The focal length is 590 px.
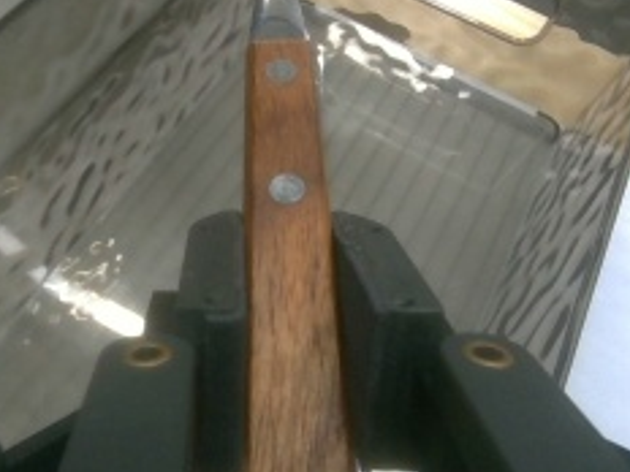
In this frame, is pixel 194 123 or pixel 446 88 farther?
pixel 446 88

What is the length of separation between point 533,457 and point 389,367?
21 mm

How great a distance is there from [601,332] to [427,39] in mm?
151

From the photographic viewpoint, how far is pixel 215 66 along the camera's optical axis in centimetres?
26.7

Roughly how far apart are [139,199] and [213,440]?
0.17 meters

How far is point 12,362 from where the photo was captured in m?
0.20

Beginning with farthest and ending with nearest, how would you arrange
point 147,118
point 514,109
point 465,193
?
point 514,109
point 465,193
point 147,118

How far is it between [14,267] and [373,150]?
158 millimetres

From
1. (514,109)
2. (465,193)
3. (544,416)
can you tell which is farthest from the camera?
(514,109)

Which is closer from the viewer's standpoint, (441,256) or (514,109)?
(441,256)

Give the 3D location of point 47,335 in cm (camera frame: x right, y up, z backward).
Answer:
(-9.6, -3.6, -20.2)

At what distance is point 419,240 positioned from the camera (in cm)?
25.3

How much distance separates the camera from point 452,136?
11.08 inches

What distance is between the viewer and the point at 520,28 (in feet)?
0.88

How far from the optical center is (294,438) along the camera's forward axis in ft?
0.25

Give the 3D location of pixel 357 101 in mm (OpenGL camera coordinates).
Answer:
(19, 63, -279)

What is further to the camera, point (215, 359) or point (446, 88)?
point (446, 88)

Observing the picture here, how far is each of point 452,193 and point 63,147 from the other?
16.6 centimetres

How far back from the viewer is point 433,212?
26.1cm

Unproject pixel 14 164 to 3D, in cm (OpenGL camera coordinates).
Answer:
(-11.6, 2.8, -21.4)

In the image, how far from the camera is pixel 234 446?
75mm

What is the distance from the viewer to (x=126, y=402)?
0.06 m
